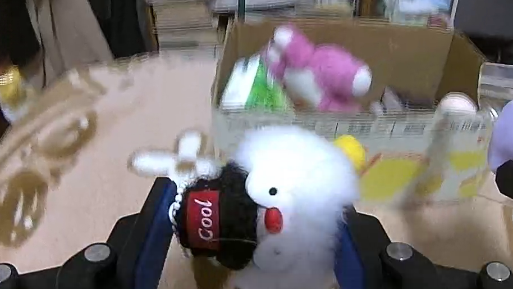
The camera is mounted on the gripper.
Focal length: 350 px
Looking at the pink plush at [325, 78], how wide is it (centimetres)? 5.2 centimeters
Please compare the white fluffy duck toy and the pink plush at [325, 78] and say which is nearer to the camera. the white fluffy duck toy
camera to the printed cardboard box distance pls
Answer in centimetres. 23.8 centimeters
i need the depth for the small white fluffy plush at [301, 175]
Answer in centimetres. 9.9 centimeters
